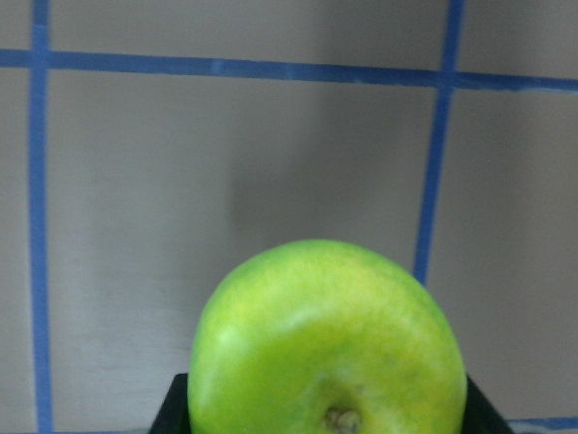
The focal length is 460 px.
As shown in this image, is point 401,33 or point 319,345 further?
point 401,33

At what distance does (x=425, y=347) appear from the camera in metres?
0.124

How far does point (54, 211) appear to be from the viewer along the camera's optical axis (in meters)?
0.273

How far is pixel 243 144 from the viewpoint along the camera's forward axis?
27.9 cm

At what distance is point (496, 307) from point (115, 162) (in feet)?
0.871

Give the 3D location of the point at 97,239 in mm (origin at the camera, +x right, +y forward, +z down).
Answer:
(-117, 278, 14)

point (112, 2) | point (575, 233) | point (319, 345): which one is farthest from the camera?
point (575, 233)

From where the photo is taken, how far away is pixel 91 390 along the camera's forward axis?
29.2cm

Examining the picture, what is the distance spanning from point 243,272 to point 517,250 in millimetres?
237

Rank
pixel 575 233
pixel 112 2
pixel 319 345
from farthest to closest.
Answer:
pixel 575 233 → pixel 112 2 → pixel 319 345

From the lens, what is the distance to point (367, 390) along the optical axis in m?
0.122

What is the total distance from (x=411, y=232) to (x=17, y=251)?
24.5 centimetres

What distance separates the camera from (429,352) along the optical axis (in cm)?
12.4

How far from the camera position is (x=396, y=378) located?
0.121 meters

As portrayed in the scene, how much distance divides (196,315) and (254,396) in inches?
7.05

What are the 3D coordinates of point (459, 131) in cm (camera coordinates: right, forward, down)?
(10.8, 29.1, -5.4)

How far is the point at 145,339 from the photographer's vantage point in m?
0.291

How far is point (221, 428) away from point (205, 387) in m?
0.012

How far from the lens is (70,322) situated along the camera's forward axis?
284 millimetres

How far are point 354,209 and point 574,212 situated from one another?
0.150 metres

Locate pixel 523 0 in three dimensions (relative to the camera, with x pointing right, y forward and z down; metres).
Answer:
(0.143, 0.283, -0.132)

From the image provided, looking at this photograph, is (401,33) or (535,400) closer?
(401,33)
